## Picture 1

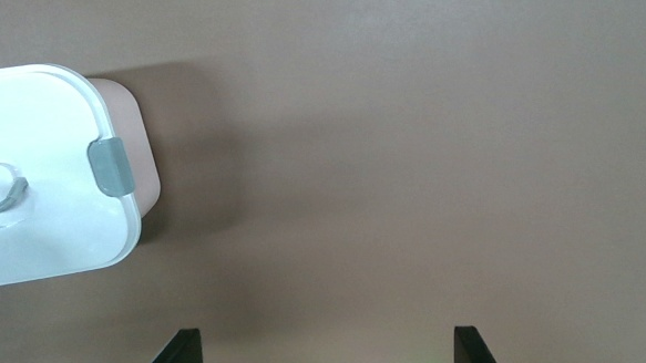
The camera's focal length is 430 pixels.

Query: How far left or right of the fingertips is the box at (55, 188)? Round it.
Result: Maybe 32 centimeters to the left.
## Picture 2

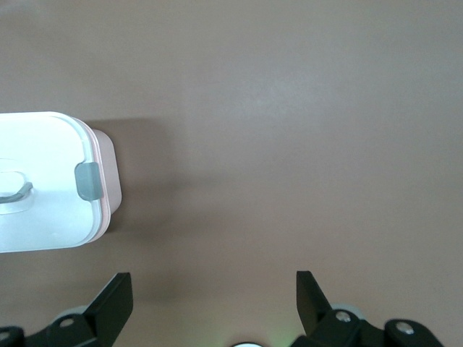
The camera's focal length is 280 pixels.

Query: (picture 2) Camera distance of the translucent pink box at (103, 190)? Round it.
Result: 52 centimeters, roughly.
